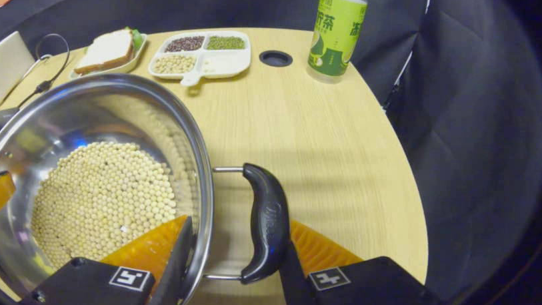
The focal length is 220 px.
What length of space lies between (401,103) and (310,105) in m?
0.745

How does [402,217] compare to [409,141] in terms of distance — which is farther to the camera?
[409,141]

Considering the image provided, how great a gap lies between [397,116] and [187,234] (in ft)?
3.208

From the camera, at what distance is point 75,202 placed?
0.150 m

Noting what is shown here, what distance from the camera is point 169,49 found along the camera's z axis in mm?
316

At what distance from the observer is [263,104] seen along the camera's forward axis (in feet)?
0.896

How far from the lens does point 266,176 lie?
12.7 centimetres

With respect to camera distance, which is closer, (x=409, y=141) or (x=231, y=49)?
(x=231, y=49)

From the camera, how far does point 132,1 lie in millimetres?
347

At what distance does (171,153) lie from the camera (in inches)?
6.58

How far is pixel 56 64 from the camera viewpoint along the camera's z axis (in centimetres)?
29.1

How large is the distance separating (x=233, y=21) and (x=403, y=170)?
573mm

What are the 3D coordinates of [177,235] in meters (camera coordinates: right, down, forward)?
(-0.050, 0.055, 0.105)

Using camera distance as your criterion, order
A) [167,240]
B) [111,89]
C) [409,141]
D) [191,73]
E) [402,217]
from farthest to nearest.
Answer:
[409,141] > [191,73] > [402,217] > [111,89] > [167,240]

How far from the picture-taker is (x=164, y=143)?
171mm

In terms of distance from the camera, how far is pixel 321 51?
10.74 inches

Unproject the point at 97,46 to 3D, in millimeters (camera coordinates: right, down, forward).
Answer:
(-331, -238, 270)

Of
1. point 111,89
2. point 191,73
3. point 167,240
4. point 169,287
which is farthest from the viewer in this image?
point 191,73

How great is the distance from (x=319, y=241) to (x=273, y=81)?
0.264 metres

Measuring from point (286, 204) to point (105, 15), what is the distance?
2.275ft

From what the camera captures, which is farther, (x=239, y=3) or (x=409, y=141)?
(x=409, y=141)

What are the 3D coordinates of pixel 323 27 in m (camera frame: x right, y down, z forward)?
(0.080, -0.185, 0.240)

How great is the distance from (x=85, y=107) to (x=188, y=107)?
0.132m
